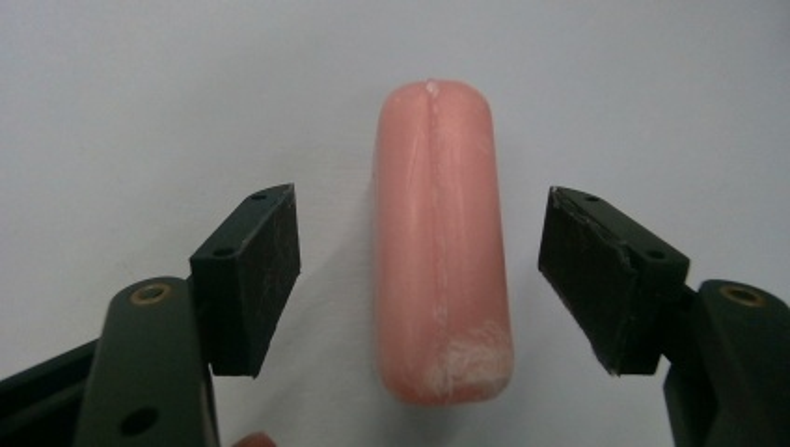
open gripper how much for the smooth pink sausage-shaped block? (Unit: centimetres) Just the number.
2.8
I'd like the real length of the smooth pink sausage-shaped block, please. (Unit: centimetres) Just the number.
7.4
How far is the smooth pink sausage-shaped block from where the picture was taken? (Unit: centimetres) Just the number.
8.3
